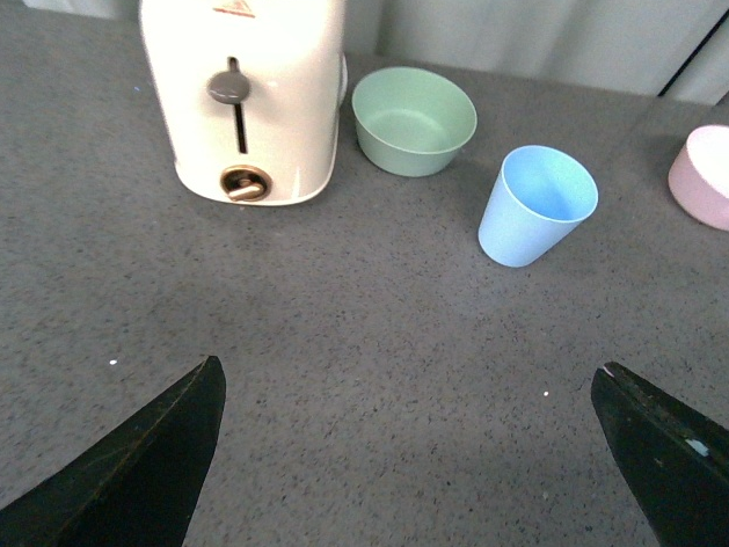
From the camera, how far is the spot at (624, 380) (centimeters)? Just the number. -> 9.1
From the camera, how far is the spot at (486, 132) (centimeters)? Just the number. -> 50.8
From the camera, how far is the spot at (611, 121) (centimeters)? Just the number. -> 55.6
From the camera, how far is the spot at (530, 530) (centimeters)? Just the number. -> 29.8
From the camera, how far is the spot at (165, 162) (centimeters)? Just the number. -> 41.7
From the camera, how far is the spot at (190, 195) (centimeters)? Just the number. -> 40.1
